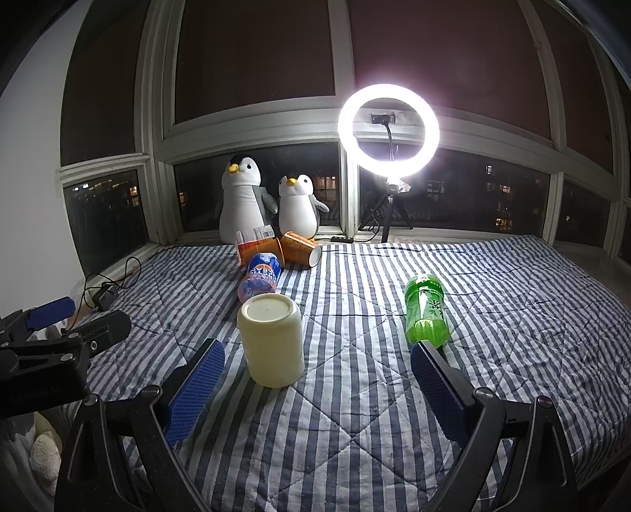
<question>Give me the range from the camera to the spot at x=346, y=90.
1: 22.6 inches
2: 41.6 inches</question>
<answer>1</answer>
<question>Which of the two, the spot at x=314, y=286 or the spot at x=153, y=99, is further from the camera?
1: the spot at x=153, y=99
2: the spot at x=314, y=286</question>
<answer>1</answer>
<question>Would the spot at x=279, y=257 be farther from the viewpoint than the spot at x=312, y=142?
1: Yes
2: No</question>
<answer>2</answer>
